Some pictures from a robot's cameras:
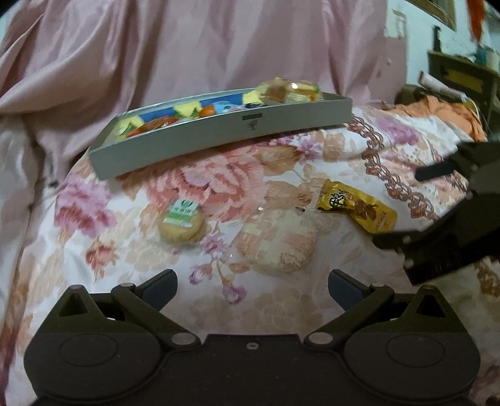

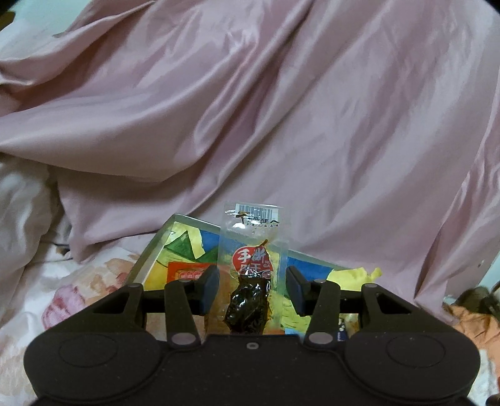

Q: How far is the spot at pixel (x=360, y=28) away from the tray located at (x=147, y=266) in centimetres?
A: 54.0 cm
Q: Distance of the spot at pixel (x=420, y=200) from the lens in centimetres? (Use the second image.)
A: 39.7 cm
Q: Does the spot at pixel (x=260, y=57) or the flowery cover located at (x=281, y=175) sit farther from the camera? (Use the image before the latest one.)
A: The spot at pixel (x=260, y=57)
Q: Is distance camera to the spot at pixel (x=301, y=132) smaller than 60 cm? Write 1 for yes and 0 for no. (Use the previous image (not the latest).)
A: 1
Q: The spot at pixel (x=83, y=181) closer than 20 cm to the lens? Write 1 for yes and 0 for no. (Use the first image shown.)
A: 0
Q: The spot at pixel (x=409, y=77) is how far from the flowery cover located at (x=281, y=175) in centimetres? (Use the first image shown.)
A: 98.1 cm
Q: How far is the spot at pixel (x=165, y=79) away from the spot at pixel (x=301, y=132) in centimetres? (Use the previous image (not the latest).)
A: 38.0 cm
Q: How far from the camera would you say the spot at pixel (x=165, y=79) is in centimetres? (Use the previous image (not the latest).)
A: 45.8 cm
